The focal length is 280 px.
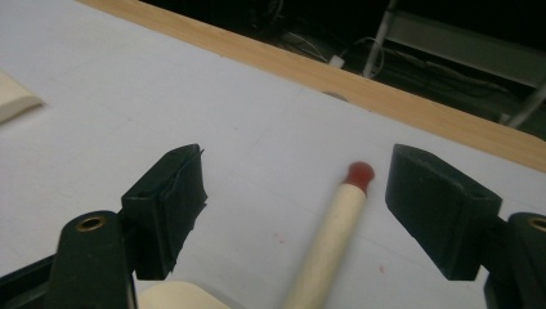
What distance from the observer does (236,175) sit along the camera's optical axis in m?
0.237

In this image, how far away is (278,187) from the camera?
0.761 feet

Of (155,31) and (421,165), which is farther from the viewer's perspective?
(155,31)

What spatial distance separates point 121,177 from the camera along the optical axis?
0.227 meters

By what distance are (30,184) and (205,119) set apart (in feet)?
0.491

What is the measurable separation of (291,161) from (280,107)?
77 millimetres

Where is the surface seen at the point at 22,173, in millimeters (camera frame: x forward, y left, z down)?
(222, 200, 15)

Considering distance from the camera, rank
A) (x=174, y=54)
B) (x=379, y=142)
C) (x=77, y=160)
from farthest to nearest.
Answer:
(x=174, y=54)
(x=379, y=142)
(x=77, y=160)

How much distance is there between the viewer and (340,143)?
271mm

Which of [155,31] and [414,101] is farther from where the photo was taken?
[155,31]

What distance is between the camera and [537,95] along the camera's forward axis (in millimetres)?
1158

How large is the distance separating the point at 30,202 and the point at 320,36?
1.834 meters

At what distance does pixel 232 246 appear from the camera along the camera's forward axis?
195 mm

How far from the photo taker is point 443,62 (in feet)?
5.348

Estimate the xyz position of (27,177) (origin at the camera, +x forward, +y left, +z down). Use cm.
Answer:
(22.0, 19.4, 1.8)

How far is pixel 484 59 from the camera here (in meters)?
1.301

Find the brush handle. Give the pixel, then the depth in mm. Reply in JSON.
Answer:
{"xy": [329, 237], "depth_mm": 184}

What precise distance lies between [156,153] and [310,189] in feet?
0.454
